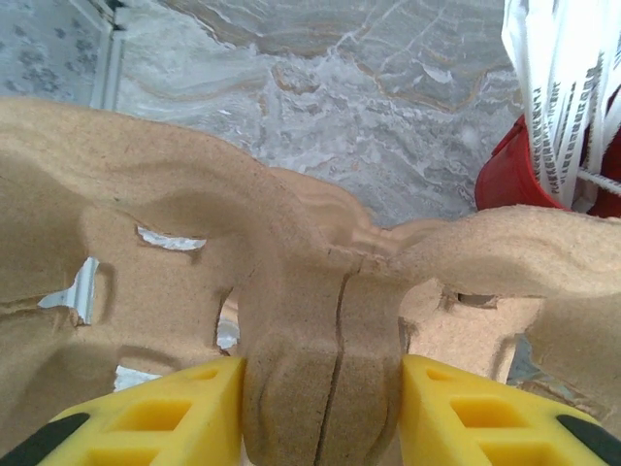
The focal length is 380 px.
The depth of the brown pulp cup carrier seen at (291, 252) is 7.8 centimetres.
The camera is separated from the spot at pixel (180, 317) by 10.9 centimetres.
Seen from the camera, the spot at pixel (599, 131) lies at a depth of 25.5 centimetres.
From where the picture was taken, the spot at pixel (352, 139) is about 37.2 centimetres away.
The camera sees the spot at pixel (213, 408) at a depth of 6.6 centimetres.
